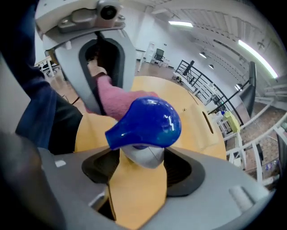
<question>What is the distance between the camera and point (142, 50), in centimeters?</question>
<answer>The depth is 169.5 cm.</answer>
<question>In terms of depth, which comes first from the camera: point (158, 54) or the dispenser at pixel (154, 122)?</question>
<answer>I'd say the dispenser at pixel (154, 122).</answer>
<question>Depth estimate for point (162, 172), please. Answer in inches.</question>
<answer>Close to 6.8 in.</answer>
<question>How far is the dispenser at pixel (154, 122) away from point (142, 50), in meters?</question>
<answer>Roughly 2.538 m in a straight line.</answer>
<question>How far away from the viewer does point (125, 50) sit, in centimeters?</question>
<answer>It's 8.1 cm away.</answer>
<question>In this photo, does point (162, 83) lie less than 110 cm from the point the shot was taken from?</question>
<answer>Yep.</answer>
